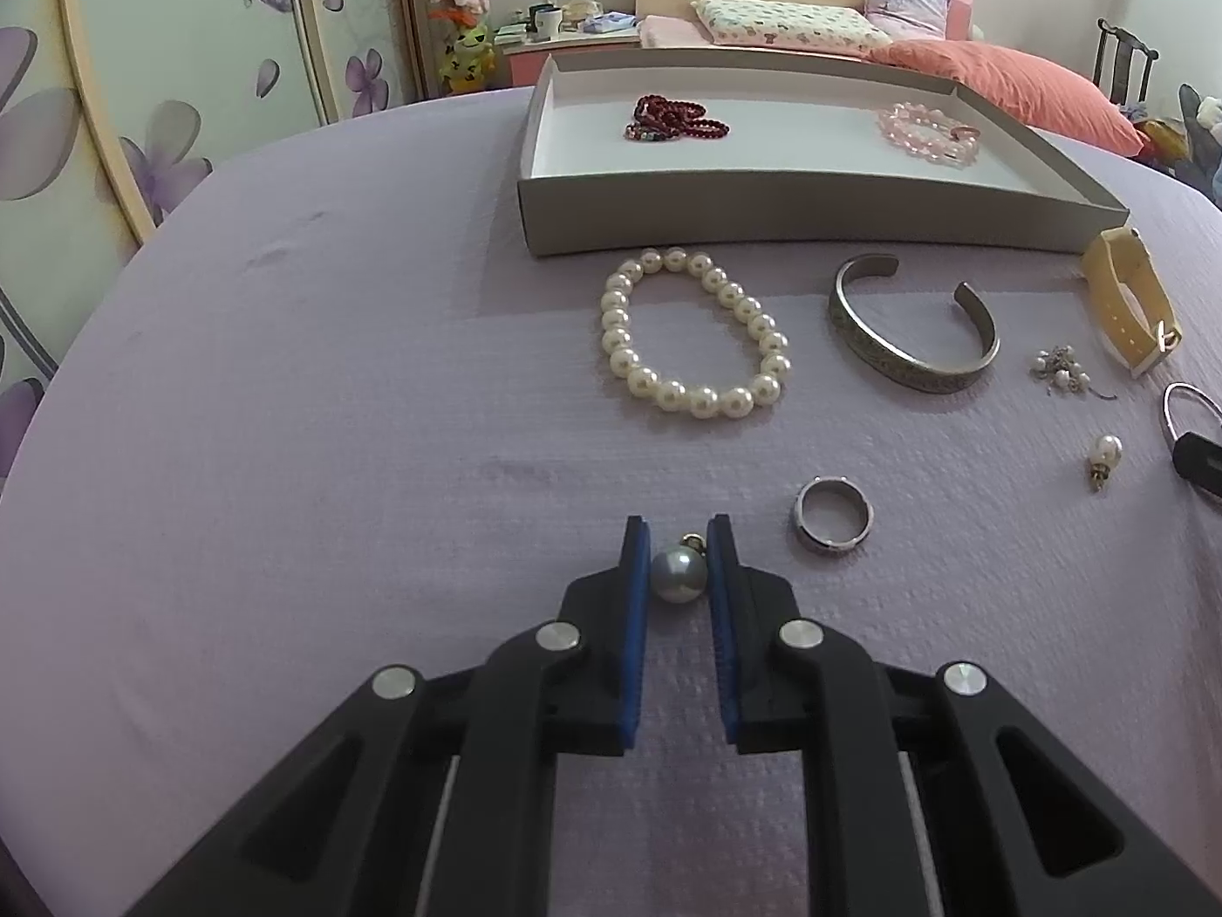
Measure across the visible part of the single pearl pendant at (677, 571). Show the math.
Actual span ≈ 1.4 cm
Edge pixels: (676, 543), (680, 604)
Span in pixels = √((680 − 676)² + (604 − 543)²) = 61 px
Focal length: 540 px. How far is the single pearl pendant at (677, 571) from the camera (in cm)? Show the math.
Distance from the camera = focal length × actual span ÷ span in pixels = 540 × 1.4 ÷ 61 = 12.4 cm
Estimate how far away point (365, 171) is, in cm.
26.5
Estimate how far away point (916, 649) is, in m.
0.112
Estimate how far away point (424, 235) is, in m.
0.215
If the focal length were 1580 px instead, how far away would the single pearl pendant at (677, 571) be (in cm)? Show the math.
Distance from the camera = focal length × actual span ÷ span in pixels = 1580 × 1.4 ÷ 61 = 36.3 cm
